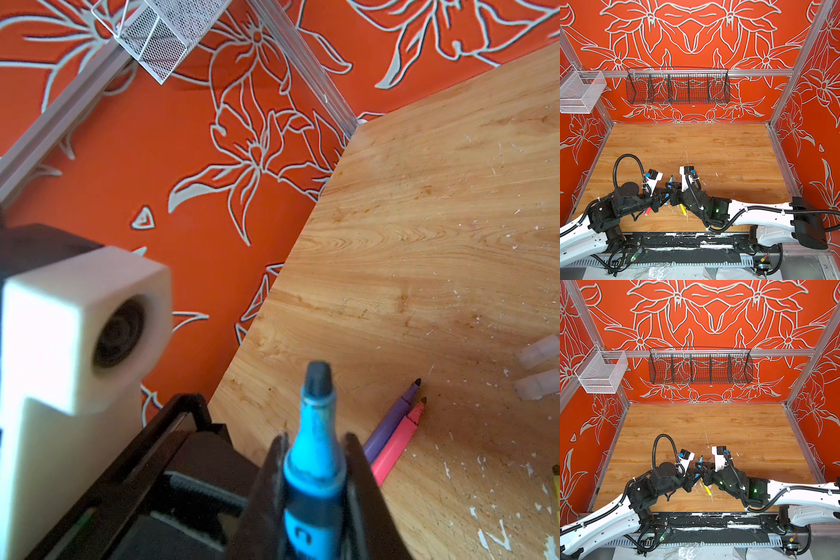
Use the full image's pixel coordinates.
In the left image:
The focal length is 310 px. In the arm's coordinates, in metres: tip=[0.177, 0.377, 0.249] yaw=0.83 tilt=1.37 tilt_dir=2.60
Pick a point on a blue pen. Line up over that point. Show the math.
Blue pen: at (317, 479)
Where the gripper would land: (548, 549)
Gap right in the image ≈ 0.016 m (as if seen from straight overhead; perspective puts the point's pixel left of the landing spot)
Gap up in the image ≈ -0.013 m (as if seen from straight overhead; perspective puts the point's pixel above the landing spot)
Image right, in the arm's axes = (cos(yaw), sin(yaw)) = (cos(0.83), sin(0.83)) = (0.675, 0.738)
Image up, in the arm's axes = (-sin(yaw), cos(yaw)) = (-0.738, 0.675)
Move = gap right × image right + gap up × image up = 0.016 × (0.675, 0.738) + (-0.013) × (-0.738, 0.675) = (0.020, 0.003) m
New position = tip + move = (0.177, 0.377) + (0.020, 0.003) = (0.197, 0.380) m
Distance to move = √(0.020² + 0.003²) = 0.02022 m
Already lined up (within 0.02 m)? 0.02022 ≥ 0.02, so no
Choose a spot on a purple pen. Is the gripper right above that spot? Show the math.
Purple pen: at (393, 417)
Where the gripper would land: (548, 549)
Gap right in the image ≈ -0.087 m
Gap up in the image ≈ 0.104 m
Image right, in the arm's axes = (cos(yaw), sin(yaw)) = (cos(0.83), sin(0.83)) = (0.675, 0.738)
Image up, in the arm's axes = (-sin(yaw), cos(yaw)) = (-0.738, 0.675)
Move = gap right × image right + gap up × image up = -0.087 × (0.675, 0.738) + 0.104 × (-0.738, 0.675) = (-0.135, 0.006) m
New position = tip + move = (0.177, 0.377) + (-0.135, 0.006) = (0.042, 0.383) m
Distance to move = √((-0.135)² + 0.006²) = 0.135 m
Lined up (within 0.02 m)? 0.135 ≥ 0.02, so no
